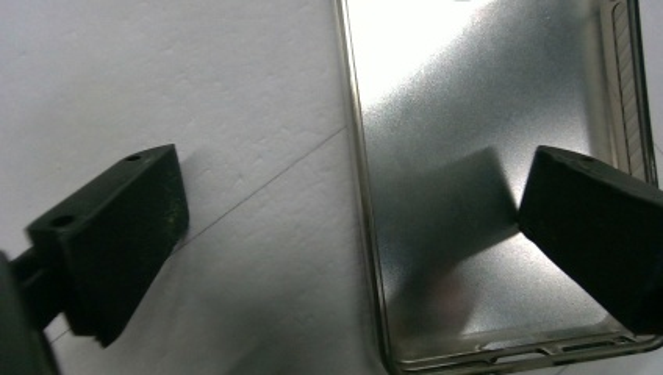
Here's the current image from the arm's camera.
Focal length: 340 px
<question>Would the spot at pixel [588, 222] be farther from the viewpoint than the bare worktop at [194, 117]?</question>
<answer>no</answer>
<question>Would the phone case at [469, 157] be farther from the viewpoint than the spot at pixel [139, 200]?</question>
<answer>yes</answer>
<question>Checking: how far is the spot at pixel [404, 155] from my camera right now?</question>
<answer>Roughly 98 mm from the viewpoint.</answer>
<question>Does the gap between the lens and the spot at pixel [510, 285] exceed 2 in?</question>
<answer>yes</answer>
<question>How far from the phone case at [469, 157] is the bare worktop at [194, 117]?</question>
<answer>Straight line: 80 mm.</answer>
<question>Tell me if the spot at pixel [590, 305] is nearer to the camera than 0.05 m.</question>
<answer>no</answer>
